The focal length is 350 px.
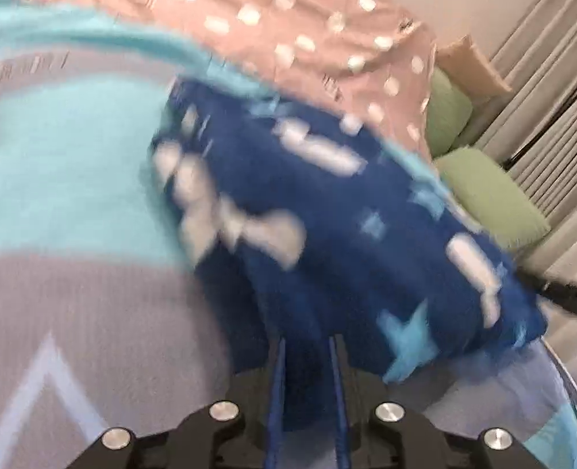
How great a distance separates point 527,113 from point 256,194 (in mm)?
1740

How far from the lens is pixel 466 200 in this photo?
124.8 cm

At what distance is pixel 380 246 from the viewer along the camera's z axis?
19.7cm

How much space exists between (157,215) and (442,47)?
1663 mm

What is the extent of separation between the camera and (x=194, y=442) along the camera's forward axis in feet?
0.217

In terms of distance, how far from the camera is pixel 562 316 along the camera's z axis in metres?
1.084

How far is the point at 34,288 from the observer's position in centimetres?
13.2

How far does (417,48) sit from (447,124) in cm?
39.0

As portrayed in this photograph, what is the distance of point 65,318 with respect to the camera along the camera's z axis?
5.12 inches

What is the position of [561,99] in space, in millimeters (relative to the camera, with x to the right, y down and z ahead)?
(1261, -661, 1195)

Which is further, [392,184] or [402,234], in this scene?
[392,184]

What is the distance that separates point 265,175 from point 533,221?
128.0 cm

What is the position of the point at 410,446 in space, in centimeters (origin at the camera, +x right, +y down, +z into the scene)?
(2.6, 4.6, 6.4)

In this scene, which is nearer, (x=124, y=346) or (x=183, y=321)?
(x=124, y=346)

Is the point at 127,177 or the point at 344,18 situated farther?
the point at 344,18

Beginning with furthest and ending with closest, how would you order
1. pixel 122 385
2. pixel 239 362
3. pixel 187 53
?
1. pixel 187 53
2. pixel 239 362
3. pixel 122 385

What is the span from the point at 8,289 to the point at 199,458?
132 mm

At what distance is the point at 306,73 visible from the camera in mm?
932

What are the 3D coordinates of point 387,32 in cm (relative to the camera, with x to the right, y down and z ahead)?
(37.2, -79.4, 117.8)

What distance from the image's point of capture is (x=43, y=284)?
13.6 cm

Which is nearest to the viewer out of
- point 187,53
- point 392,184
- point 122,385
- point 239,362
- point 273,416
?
point 273,416

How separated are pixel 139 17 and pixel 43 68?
404 mm

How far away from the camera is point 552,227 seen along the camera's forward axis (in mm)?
1191
